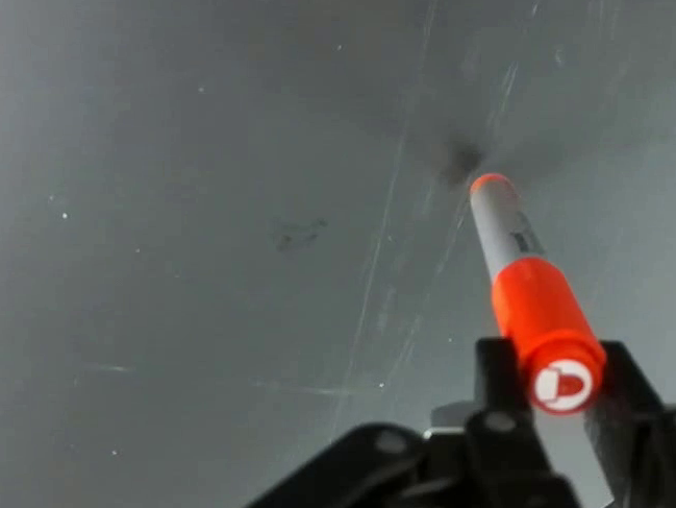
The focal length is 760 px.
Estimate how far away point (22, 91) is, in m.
0.22
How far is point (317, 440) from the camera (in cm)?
34.7
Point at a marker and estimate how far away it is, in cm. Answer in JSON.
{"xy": [536, 311], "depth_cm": 16.7}
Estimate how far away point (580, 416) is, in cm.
39.7
